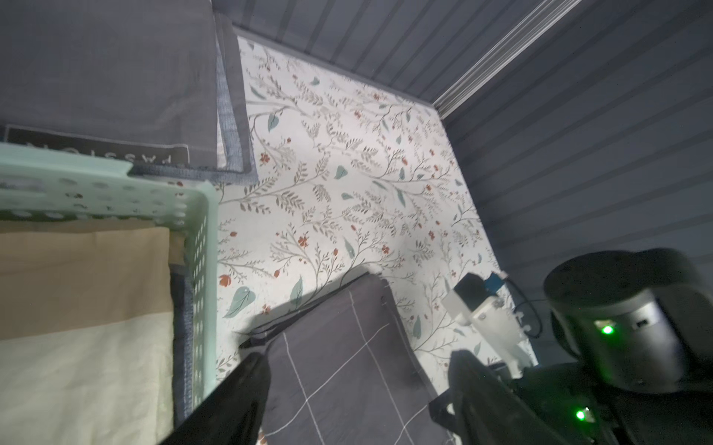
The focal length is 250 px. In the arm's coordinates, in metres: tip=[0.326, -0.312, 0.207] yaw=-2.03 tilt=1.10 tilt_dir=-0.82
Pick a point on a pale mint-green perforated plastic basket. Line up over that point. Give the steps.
Pale mint-green perforated plastic basket: at (68, 173)
Spot straight below the gripper: (242, 370)
Error right in the picture ≈ -0.140 m
Error up in the picture ≈ 0.097 m
Picture right, in the arm's axes = (cos(yaw), sin(yaw)) = (cos(-2.03), sin(-2.03)) = (-0.443, -0.896)
Picture up, in the arm's axes = (-sin(yaw), cos(yaw)) = (0.896, -0.443)
Move = error right × picture right + error up × picture up = -0.140 × (-0.443, -0.896) + 0.097 × (0.896, -0.443) = (0.149, 0.082) m
Target = tip + move = (0.326, -0.312) + (0.149, 0.082) = (0.475, -0.230) m
Length of the move = √(0.149² + 0.082²) = 0.170 m
Lined up to begin with (within 0.02 m)? 0.170 ≥ 0.02, so no
